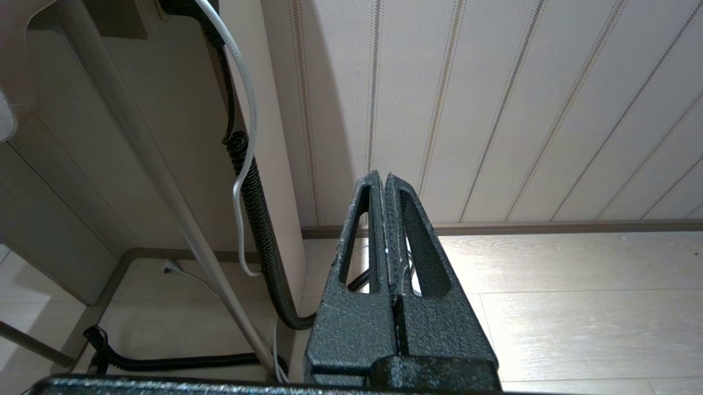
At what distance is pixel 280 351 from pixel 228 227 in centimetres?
30.3

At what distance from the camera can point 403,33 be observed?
55.0 centimetres

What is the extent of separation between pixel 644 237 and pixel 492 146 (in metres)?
0.58

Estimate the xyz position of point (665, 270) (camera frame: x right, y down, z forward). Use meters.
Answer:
(0.800, 0.188, 0.888)

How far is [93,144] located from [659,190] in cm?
124.3

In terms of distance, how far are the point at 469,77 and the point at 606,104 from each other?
27.8 cm

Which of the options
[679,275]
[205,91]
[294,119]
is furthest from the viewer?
[679,275]

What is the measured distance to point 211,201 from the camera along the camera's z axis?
2.451ft

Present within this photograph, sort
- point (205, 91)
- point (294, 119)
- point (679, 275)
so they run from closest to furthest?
1. point (205, 91)
2. point (294, 119)
3. point (679, 275)

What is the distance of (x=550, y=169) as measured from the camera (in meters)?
0.79

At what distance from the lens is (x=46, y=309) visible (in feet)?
3.09

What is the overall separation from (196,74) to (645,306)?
3.548 ft

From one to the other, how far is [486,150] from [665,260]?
615mm

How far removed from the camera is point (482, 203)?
895 millimetres

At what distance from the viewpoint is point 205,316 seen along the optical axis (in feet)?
2.69

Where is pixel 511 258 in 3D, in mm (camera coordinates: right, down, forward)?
(410, 158, 907)

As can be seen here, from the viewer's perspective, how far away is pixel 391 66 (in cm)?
59.5

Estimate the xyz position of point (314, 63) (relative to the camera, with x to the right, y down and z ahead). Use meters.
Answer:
(-0.062, -0.224, 0.590)

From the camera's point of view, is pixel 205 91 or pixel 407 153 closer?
pixel 205 91

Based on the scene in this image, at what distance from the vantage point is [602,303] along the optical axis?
2.750 feet

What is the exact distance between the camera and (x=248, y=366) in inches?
29.14

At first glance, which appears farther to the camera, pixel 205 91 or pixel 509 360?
pixel 509 360
